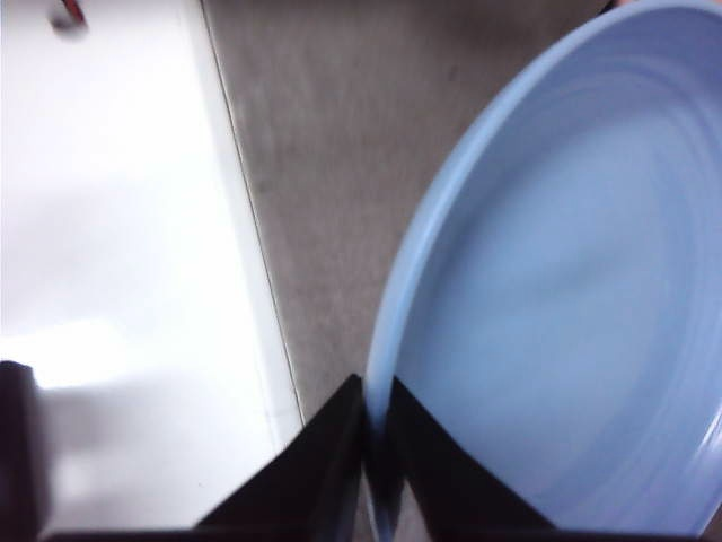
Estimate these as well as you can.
Q: How far is the spot at pixel (x=554, y=81) from where the picture was taken? Roughly is fine.
A: 13 centimeters
Q: how far apart the spot at pixel (x=675, y=394) and the spot at pixel (x=408, y=186)
Roughly is fine.
A: 19 centimeters
Q: What is the depth value of the spot at pixel (x=335, y=208)? Roughly is fine.
A: 31 centimeters
Q: From where this photo was taken, how far away is the spot at pixel (x=560, y=251)? Roughly is fine.
A: 15 centimeters
Q: Find the distance between the spot at pixel (x=675, y=394) and the camera. Roughly is fine.
A: 19 centimeters
